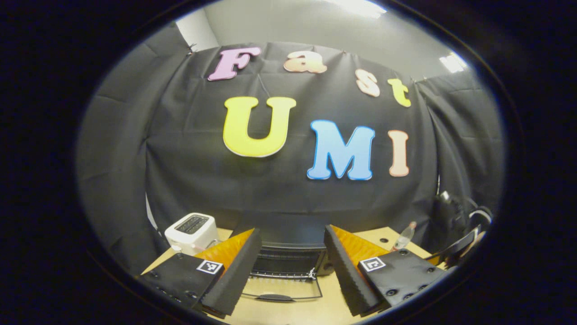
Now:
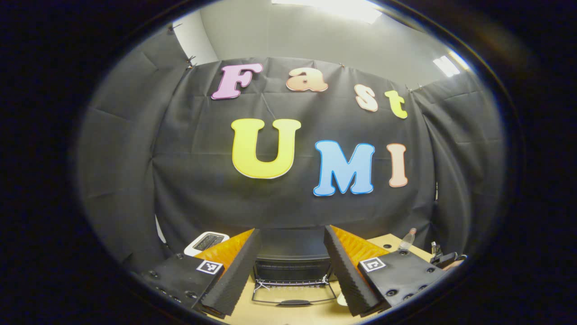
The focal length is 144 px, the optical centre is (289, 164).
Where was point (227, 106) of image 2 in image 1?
[223, 87]
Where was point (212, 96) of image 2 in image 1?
[209, 78]
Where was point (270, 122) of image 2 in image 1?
[264, 100]
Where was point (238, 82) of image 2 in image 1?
[235, 64]
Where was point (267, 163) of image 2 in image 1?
[258, 141]
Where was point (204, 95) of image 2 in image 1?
[201, 77]
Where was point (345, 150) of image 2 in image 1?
[343, 132]
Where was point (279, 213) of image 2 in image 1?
[269, 195]
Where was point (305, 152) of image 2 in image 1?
[300, 131]
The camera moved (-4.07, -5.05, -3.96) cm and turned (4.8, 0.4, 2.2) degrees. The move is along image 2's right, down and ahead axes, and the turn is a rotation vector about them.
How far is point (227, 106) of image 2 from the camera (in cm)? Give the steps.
Same point in image 1: (223, 87)
Lens distortion: too large to triangulate
Estimated depth ≈ 69.7 cm
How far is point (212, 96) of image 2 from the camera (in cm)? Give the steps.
Same point in image 1: (209, 78)
Lens distortion: too large to triangulate
Estimated depth ≈ 69.4 cm
